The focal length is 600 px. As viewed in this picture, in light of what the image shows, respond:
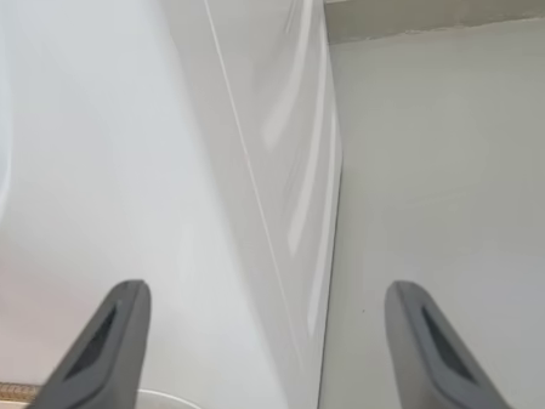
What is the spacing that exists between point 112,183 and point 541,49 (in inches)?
30.52

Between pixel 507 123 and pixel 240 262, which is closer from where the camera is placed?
pixel 240 262

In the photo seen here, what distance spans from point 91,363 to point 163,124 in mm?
177

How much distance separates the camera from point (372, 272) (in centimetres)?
62.0

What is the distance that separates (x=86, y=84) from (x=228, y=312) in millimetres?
149

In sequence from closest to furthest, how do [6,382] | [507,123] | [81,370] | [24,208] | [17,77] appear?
1. [81,370]
2. [17,77]
3. [24,208]
4. [6,382]
5. [507,123]

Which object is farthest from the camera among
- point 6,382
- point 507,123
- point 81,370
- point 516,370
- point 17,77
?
point 507,123

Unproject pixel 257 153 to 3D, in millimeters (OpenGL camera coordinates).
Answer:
(-9, 30, -347)

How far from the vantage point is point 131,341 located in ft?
0.292

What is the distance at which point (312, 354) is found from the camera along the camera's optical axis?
0.487 meters

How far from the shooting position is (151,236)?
0.977 ft

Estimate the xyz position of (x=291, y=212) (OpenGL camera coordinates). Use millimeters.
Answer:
(13, -6, -431)

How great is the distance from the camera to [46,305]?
351 mm

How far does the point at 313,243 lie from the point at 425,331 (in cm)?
42.0

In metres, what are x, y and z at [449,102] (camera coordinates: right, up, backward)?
(0.237, 0.137, -0.816)

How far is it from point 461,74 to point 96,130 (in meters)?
0.710

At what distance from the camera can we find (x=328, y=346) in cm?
55.5

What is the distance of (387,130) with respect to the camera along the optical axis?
2.618ft

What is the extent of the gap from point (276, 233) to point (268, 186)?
0.034 metres

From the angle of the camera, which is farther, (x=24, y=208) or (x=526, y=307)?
(x=526, y=307)

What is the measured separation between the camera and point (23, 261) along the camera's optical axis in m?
0.327

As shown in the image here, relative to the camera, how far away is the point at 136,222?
11.54 inches

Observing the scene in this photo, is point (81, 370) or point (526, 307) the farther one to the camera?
point (526, 307)
